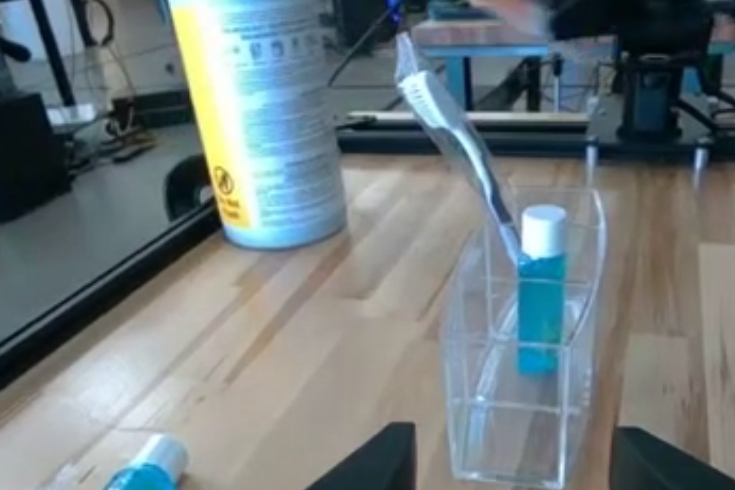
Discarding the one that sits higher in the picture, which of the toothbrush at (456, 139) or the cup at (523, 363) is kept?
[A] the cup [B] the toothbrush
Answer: [A] the cup
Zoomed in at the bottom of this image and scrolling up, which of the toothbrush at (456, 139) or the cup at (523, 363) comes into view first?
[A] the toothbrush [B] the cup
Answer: [B] the cup
